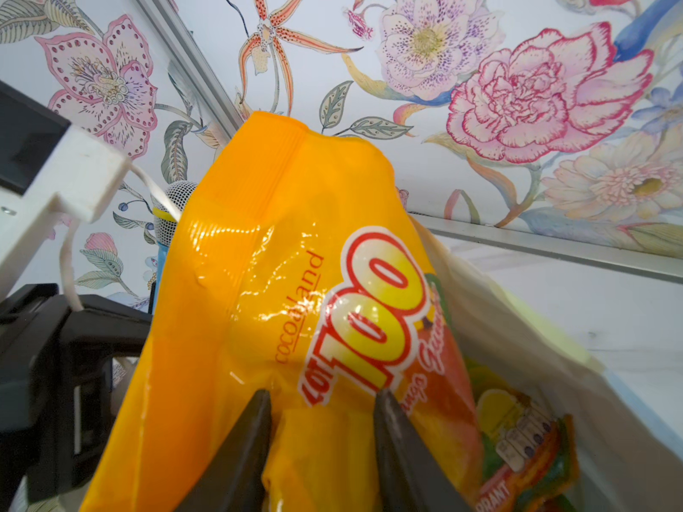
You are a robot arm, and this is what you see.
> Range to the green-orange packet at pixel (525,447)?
0.14m.
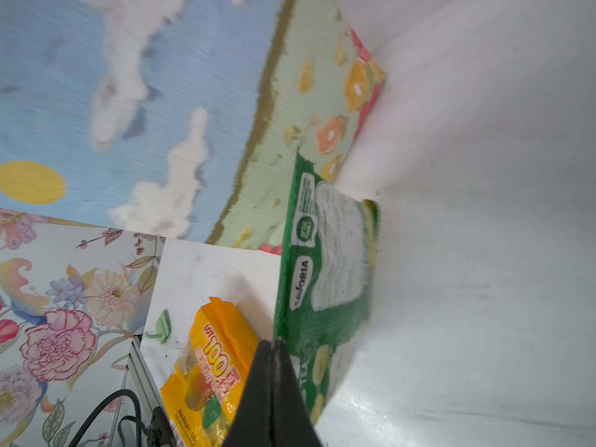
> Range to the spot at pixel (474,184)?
0.21m.
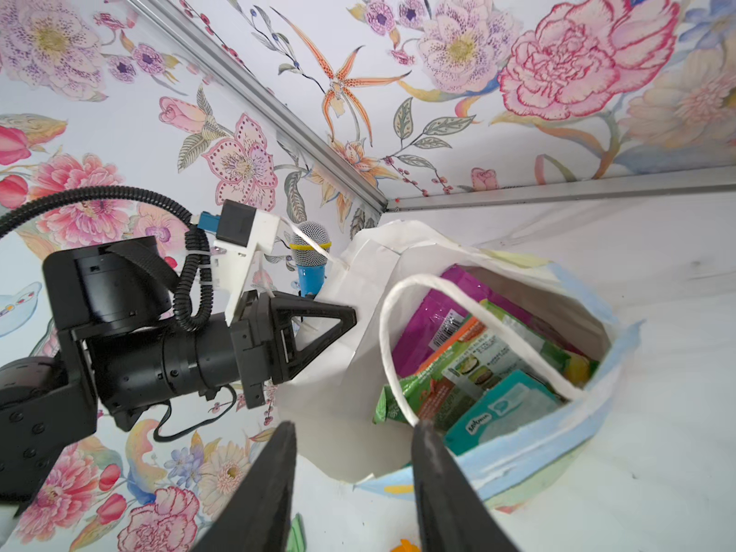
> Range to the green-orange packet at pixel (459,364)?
0.25m.
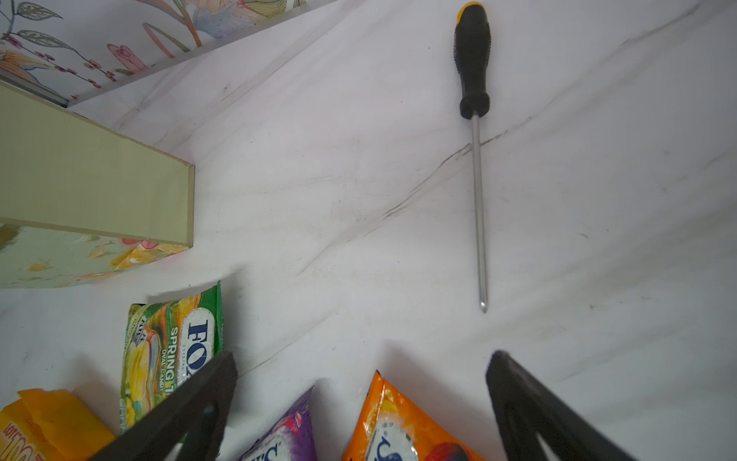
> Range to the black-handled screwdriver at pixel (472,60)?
0.22m.
